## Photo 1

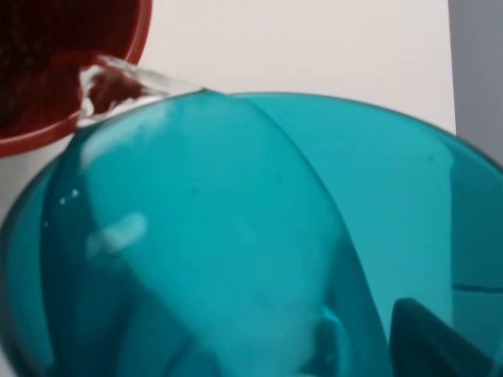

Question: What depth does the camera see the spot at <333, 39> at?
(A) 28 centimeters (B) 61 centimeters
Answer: (A)

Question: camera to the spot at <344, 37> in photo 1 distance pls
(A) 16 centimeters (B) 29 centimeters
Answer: (B)

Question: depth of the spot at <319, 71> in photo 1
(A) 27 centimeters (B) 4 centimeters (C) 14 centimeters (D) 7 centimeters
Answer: (A)

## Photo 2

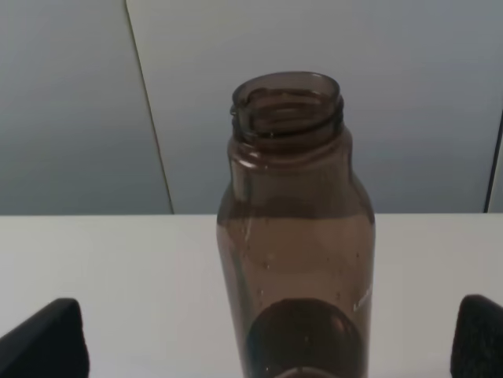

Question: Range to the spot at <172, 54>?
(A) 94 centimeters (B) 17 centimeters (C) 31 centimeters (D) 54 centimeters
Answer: (D)

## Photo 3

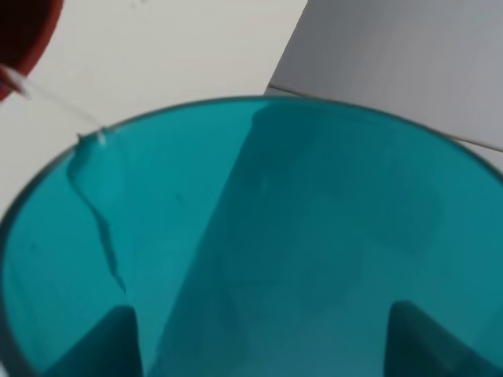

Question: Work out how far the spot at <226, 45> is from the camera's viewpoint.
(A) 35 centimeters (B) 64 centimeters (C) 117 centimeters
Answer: (A)

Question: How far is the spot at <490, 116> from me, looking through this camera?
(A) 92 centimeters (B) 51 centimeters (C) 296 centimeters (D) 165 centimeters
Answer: (B)

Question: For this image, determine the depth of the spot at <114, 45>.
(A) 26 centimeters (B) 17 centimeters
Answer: (A)

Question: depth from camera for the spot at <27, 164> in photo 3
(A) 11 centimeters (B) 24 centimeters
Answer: (B)

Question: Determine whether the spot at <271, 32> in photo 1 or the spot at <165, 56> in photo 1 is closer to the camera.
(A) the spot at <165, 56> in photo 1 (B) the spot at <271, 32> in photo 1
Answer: (A)

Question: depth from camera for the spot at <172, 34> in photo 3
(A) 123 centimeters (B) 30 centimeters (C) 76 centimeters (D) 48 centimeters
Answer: (B)

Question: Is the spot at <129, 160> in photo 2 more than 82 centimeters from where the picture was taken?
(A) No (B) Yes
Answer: (A)

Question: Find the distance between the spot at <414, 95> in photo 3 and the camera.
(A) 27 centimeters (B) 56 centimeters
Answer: (B)

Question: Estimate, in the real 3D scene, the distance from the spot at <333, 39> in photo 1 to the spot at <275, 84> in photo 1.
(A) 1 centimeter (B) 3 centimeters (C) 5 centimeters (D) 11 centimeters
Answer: (C)

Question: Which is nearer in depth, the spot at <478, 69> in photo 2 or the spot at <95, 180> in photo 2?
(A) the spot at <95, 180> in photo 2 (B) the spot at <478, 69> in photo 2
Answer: (B)

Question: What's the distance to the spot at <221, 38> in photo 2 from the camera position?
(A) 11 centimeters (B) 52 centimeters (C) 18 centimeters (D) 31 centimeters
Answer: (B)

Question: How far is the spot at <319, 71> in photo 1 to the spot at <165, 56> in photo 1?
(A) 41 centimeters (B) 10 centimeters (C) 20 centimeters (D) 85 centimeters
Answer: (B)

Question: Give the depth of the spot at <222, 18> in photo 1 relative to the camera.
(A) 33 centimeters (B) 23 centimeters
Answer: (B)

